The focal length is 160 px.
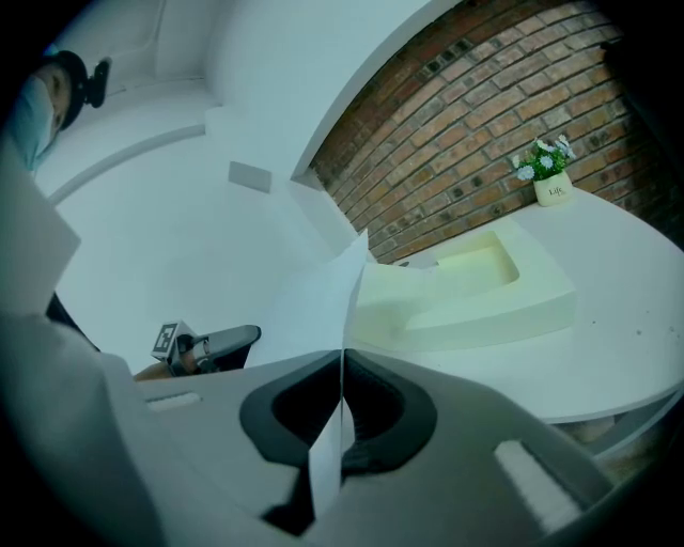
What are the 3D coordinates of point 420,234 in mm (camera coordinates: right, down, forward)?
(320, -159, 647)

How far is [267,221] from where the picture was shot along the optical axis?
702 mm

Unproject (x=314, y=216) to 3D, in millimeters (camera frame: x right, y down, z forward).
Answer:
(-149, -268, 754)

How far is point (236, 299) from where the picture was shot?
1.756 feet

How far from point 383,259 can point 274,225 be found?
0.57 m

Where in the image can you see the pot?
(553, 189)

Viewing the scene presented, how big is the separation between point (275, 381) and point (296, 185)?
2.834 ft

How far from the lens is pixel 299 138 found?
550 millimetres

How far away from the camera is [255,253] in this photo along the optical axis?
63.7 centimetres

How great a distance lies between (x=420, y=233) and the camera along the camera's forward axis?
2.115 ft

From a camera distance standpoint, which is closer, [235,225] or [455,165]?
[455,165]

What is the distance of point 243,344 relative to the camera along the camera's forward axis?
20.3 centimetres

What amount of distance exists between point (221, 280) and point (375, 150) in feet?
2.60

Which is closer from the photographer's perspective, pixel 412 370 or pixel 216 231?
pixel 412 370

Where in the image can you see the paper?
(315,311)

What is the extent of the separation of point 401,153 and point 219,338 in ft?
2.44

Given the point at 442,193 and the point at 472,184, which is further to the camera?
the point at 442,193

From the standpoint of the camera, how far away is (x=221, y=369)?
197 millimetres

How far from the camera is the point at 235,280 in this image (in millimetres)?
558
